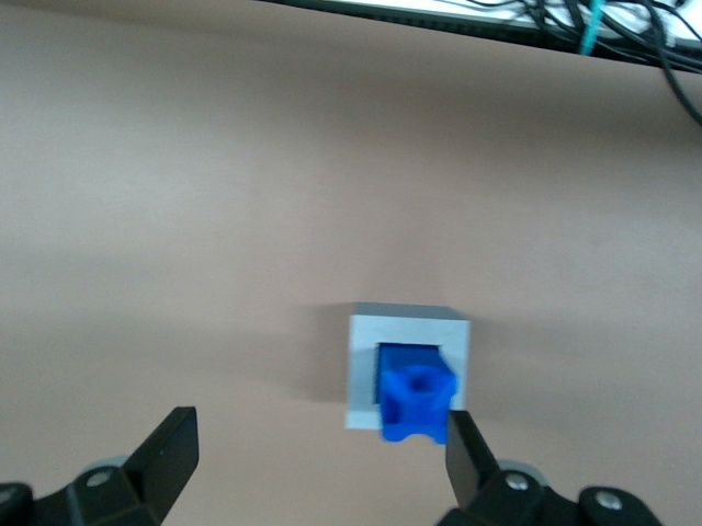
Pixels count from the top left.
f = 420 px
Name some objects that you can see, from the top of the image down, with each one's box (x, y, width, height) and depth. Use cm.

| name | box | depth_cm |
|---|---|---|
| light blue square block | [346, 304, 125, 126] | 32.2 |
| blue plastic part | [376, 343, 81, 101] | 27.6 |

